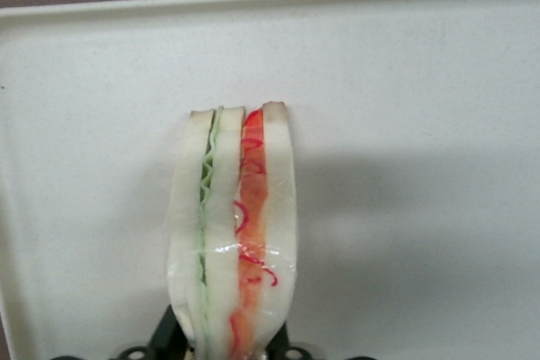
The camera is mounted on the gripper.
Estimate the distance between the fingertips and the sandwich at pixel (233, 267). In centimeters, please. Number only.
4.8
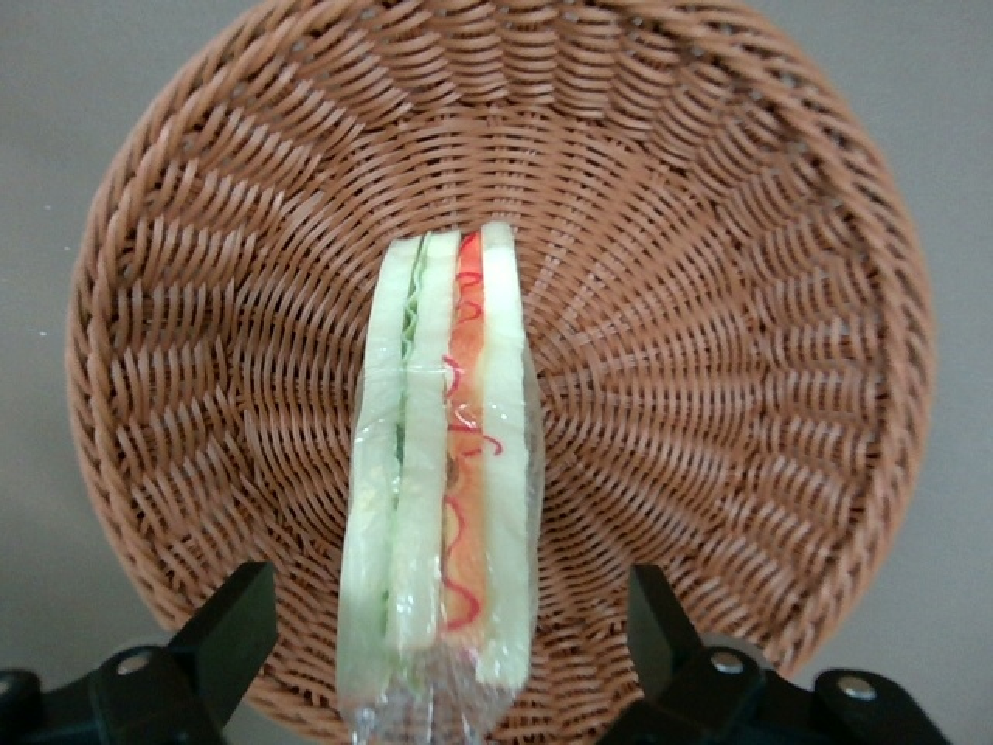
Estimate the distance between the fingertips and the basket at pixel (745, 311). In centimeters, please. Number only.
15.6
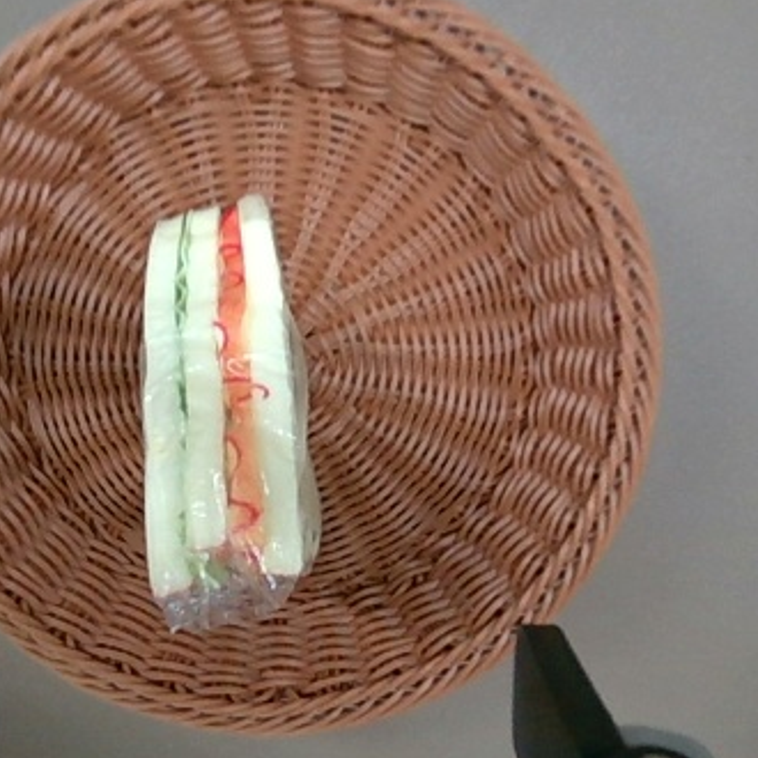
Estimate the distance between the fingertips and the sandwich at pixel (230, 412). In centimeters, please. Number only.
12.8
